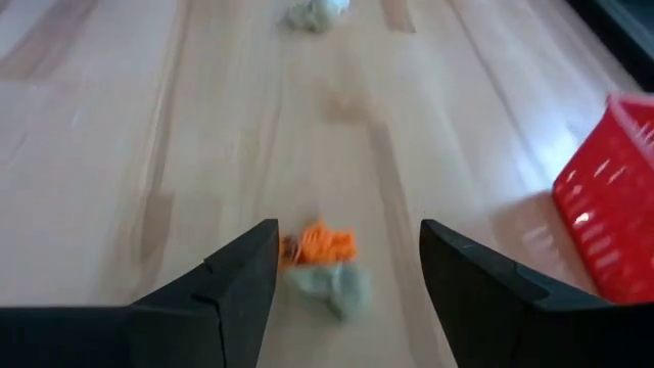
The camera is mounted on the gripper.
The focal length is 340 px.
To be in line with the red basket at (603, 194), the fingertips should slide 12 centimetres right.
